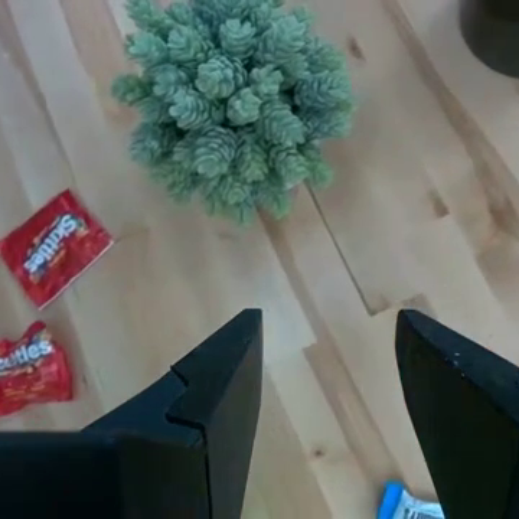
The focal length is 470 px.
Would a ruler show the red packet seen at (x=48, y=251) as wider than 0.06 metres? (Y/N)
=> Y
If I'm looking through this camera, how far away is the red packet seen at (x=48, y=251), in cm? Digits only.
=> 38.9
